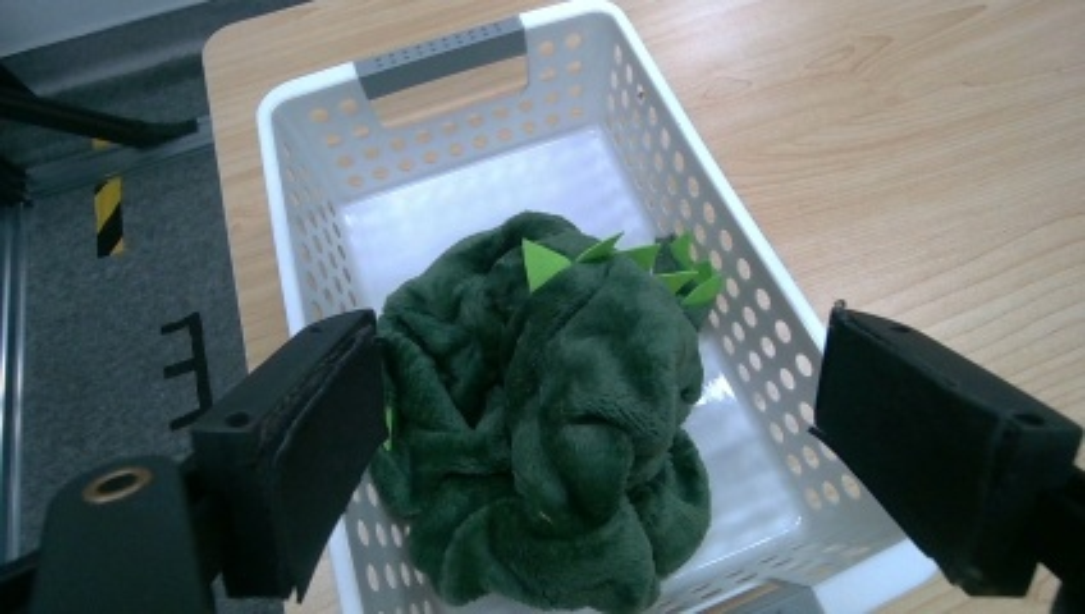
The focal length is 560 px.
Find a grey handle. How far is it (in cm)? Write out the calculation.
Location: (408, 67)
Edge pixels: (362, 81), (522, 34)
Size in the image = sqrt((522 - 362)^2 + (81 - 34)^2) = 167 px
Real size: about 7.6 cm
Depth = focal length * real size / size in the image = 560 * 7.6 / 167 = 25.5 cm
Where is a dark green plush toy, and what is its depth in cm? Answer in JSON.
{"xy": [541, 479], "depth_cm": 15.4}
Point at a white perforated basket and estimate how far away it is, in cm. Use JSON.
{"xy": [577, 147], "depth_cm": 31.2}
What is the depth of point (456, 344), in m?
0.230
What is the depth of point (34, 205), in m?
1.055
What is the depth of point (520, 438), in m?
0.165
